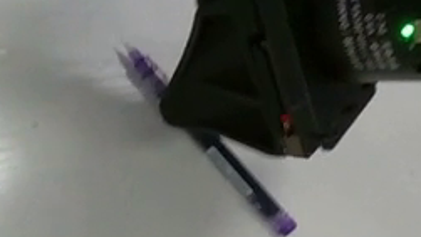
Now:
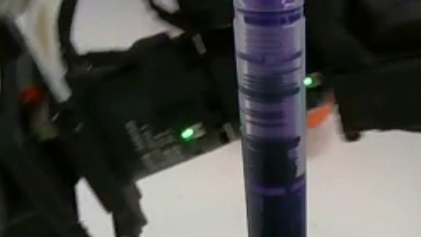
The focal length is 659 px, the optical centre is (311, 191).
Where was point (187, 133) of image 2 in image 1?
moved
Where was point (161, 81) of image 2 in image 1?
moved
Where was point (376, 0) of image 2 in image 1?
moved
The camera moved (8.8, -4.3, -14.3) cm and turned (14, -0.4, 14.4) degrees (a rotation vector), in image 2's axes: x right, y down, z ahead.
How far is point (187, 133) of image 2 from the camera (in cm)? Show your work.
Same point in image 1: it moved, so can't triangulate
Depth by eye ≈ 28.6 cm
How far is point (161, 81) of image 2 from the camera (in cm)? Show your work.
Same point in image 1: it moved, so can't triangulate
Depth by eye ≈ 27.8 cm
